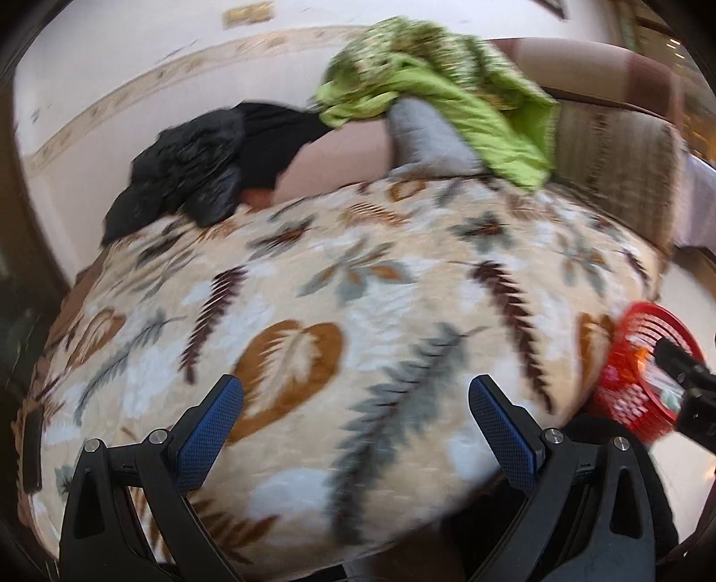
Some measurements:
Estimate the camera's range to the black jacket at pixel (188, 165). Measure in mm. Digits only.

559

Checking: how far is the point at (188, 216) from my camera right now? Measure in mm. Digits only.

591

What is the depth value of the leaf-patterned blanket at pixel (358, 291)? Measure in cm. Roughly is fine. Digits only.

35

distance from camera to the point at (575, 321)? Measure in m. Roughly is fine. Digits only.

0.25

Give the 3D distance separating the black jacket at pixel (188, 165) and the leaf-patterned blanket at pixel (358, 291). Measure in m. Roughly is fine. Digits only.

0.60

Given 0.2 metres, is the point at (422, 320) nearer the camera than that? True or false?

false

